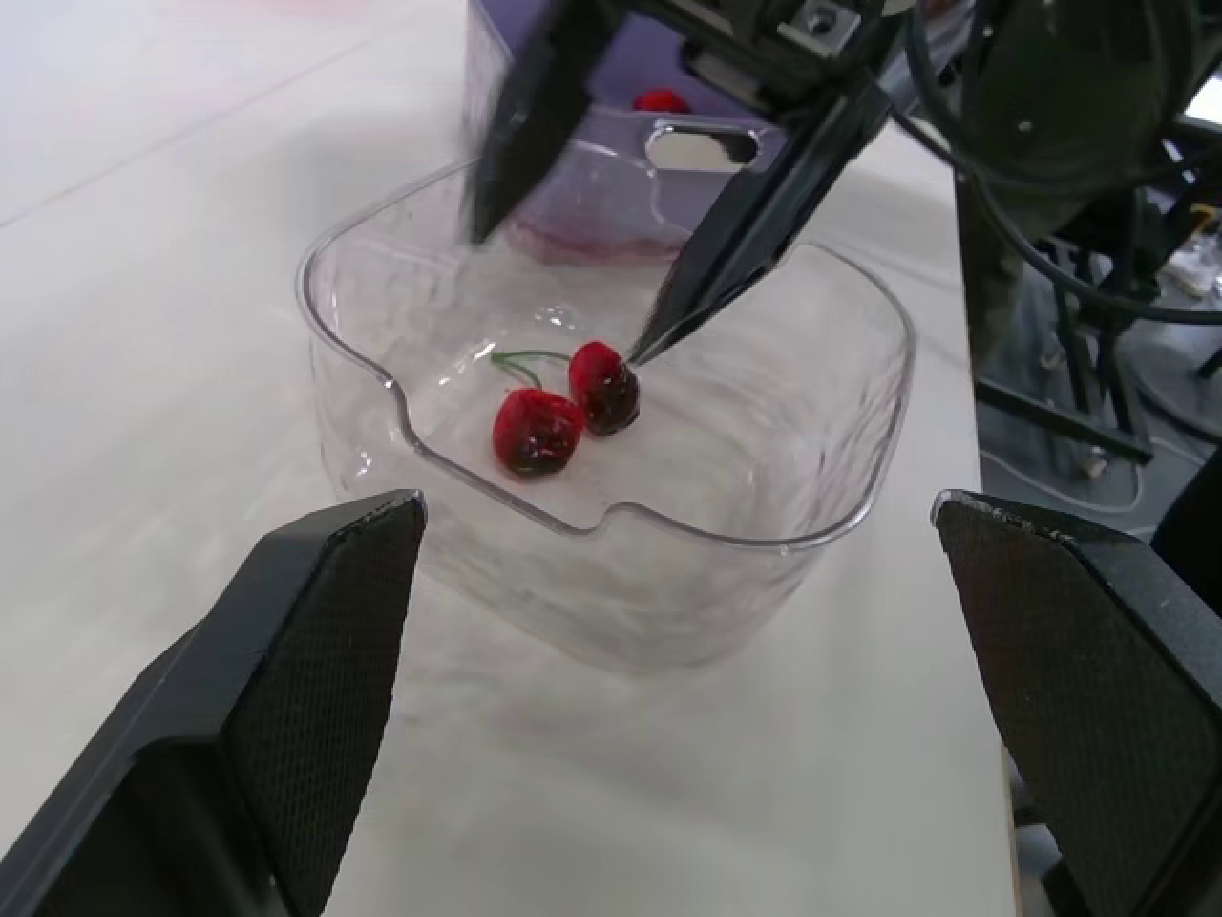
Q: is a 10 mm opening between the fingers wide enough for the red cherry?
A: No
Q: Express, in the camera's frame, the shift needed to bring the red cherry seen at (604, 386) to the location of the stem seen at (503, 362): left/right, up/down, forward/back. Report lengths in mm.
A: Left: 40 mm, up: 12 mm, forward: 23 mm
